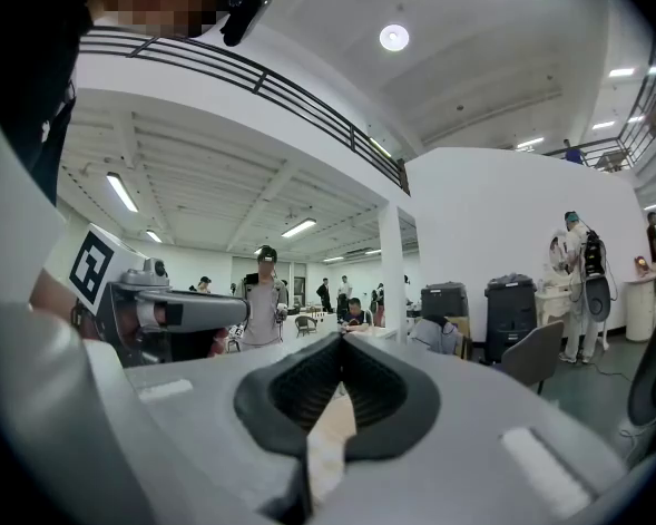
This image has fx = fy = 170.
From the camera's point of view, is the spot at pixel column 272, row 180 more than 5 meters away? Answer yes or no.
no
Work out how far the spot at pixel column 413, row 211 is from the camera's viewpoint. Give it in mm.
Its depth is about 2866 millimeters.
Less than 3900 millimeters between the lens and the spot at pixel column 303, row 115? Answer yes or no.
yes
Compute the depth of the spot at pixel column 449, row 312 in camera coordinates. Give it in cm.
Estimated at 171.8 centimeters.
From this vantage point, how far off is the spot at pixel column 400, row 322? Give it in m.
Estimated at 2.060 meters.
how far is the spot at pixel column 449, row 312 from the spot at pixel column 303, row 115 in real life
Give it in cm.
Around 305.7 centimeters.
